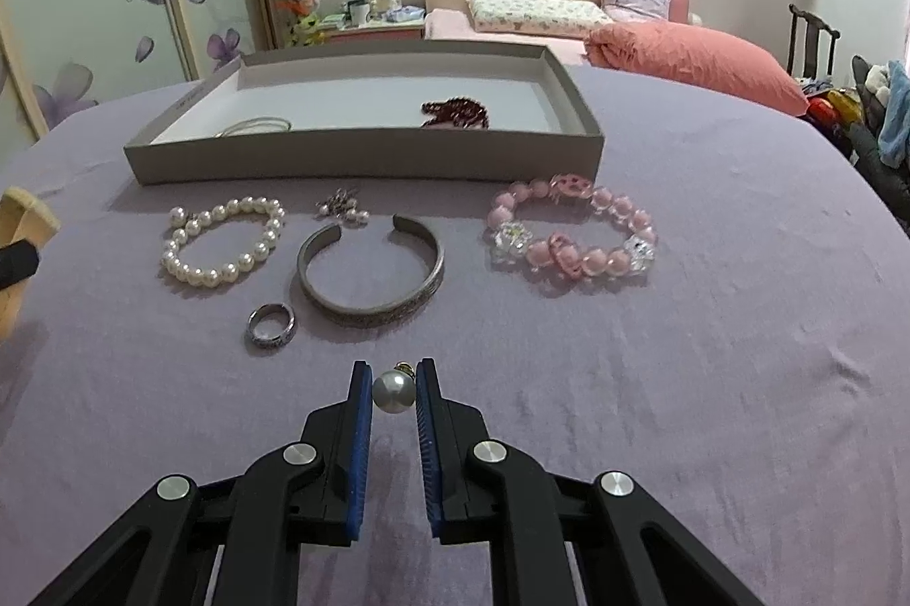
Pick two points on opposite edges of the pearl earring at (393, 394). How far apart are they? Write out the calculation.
True span ~ 1.4 cm
Edges: (392, 367), (395, 413)
Span in the image = sqrt((395 - 392)**2 + (413 - 367)**2) = 46 px
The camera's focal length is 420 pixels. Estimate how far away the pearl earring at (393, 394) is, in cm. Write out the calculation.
Distance from the camera = focal length * true span / span in the image = 420 * 1.4 / 46 = 12.8 cm
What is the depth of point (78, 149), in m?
0.375
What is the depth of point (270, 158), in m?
0.243
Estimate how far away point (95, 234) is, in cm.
23.9
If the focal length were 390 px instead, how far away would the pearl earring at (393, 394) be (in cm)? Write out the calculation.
Distance from the camera = focal length * true span / span in the image = 390 * 1.4 / 46 = 11.9 cm
